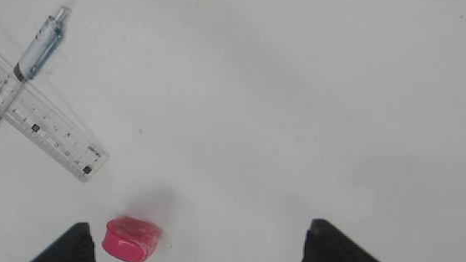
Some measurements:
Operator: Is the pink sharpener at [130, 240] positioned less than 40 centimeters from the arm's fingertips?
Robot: Yes
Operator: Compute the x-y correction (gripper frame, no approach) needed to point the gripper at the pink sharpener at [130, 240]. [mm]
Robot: 45 millimeters to the left; 111 millimeters down
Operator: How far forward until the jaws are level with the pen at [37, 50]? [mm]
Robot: 211 millimeters
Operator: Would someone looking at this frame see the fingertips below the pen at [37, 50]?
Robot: Yes
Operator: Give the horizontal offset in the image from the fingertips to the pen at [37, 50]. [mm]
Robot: 113 millimeters to the left
